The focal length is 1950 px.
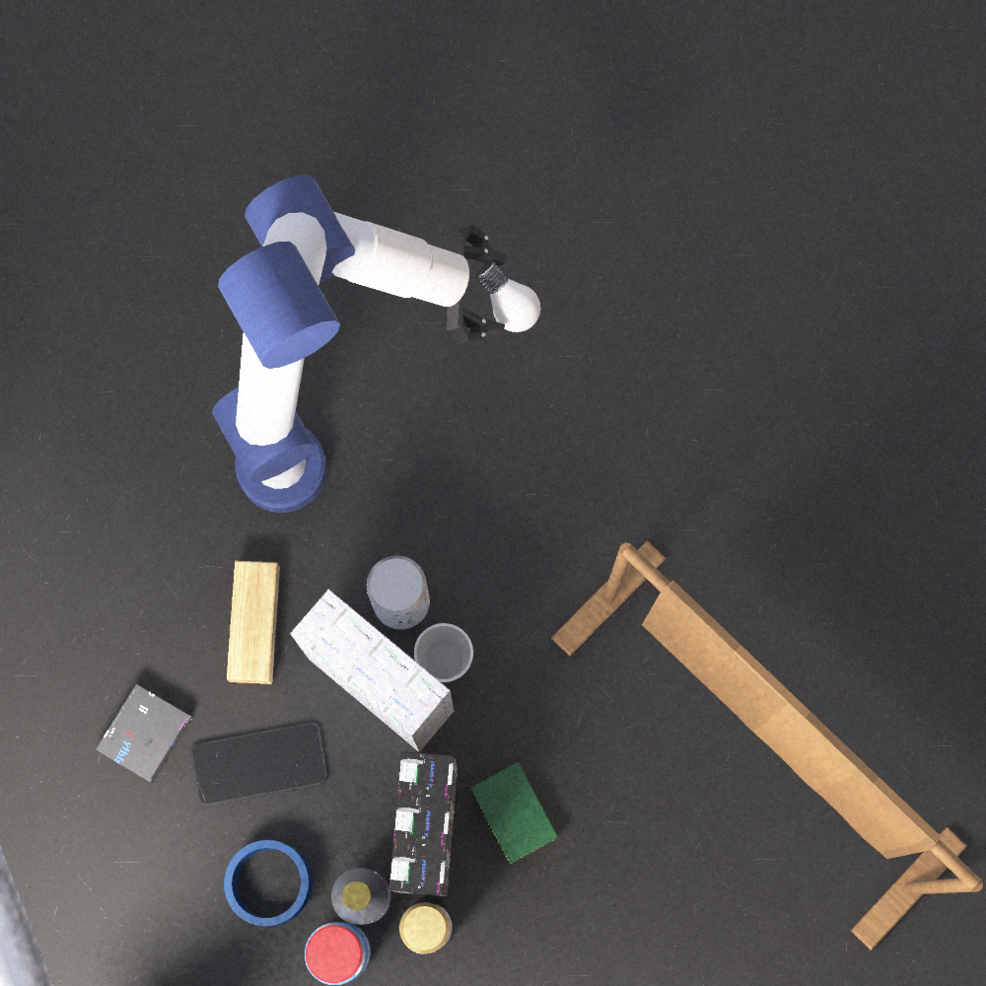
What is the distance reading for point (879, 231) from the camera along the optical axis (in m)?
2.354

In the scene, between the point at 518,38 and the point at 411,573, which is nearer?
the point at 411,573

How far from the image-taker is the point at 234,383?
231.4cm

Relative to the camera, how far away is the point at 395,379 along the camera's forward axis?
2315mm

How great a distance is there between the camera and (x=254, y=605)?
2223 millimetres

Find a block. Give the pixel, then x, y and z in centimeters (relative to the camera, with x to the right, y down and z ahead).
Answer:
(253, 622), at (-27.2, 14.8, 221.9)

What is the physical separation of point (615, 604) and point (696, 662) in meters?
0.213

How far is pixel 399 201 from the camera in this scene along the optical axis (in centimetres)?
236.2

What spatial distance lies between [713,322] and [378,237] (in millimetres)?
524

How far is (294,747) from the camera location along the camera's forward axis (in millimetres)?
2214

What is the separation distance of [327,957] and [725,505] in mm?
691

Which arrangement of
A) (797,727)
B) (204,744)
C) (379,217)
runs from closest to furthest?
(797,727) → (204,744) → (379,217)

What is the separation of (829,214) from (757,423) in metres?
0.278

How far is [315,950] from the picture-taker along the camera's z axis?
206.2 centimetres

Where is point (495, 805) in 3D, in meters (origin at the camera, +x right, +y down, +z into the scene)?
(0.003, 0.350, 2.183)

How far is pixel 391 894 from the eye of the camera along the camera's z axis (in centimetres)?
218.8

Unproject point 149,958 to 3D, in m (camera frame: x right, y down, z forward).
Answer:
(-0.384, 0.520, 2.173)

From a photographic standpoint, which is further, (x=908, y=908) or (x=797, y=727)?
(x=908, y=908)

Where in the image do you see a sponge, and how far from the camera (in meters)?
[514,812], 2.181 meters
